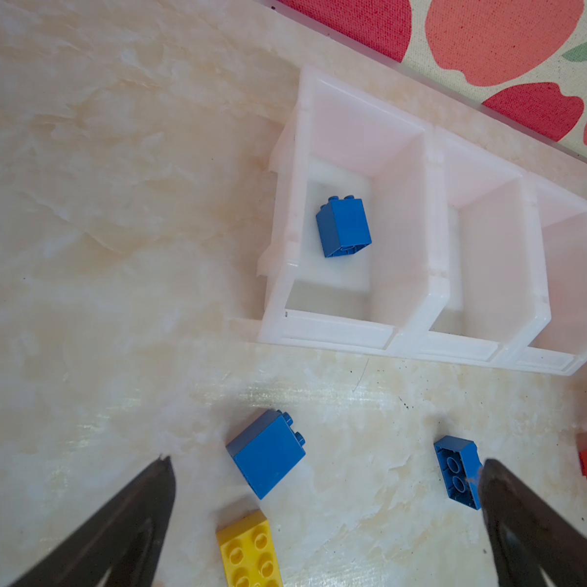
If this photo were rotated a quarter turn clockwise, which part would the blue brick seen at (458,457) end up in, bottom or top? Answer: bottom
Would a person facing the camera see the blue brick seen at (458,457) to the left of the blue lego seen at (265,451)? Answer: yes
